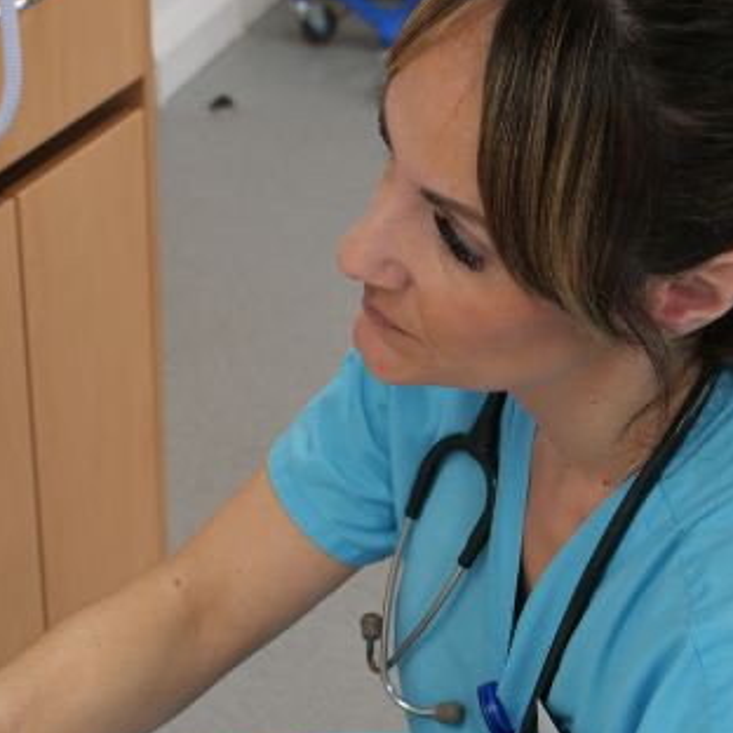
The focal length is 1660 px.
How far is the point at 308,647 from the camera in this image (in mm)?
2370

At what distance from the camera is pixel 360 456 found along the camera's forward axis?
139cm

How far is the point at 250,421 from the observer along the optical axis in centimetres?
283

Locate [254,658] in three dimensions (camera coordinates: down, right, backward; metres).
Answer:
(0.42, -0.16, -2.35)

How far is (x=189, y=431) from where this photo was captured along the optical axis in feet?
9.19

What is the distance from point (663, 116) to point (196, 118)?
3001mm

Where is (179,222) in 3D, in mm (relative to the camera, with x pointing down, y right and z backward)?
(-298, -386, -3455)

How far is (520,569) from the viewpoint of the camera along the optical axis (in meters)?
1.25

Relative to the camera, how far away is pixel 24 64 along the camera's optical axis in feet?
5.77

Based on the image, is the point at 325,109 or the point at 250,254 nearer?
the point at 250,254

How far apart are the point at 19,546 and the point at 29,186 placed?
0.45 m

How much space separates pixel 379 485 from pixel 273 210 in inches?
85.9

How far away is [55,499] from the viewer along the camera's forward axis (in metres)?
2.04

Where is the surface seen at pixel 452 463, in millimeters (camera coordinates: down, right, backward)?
(78, 68, -1325)

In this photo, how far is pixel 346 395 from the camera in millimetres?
1396

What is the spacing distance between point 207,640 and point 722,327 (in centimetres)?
51

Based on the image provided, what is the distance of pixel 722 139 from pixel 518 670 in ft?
1.44

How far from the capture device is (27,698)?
125 centimetres

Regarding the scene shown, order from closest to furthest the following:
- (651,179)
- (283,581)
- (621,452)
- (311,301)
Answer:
(651,179) → (621,452) → (283,581) → (311,301)

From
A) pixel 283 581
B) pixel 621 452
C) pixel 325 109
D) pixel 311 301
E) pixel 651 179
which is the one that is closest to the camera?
pixel 651 179

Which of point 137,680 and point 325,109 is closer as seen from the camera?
point 137,680

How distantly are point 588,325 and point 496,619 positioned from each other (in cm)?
31

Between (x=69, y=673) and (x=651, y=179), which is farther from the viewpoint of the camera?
(x=69, y=673)
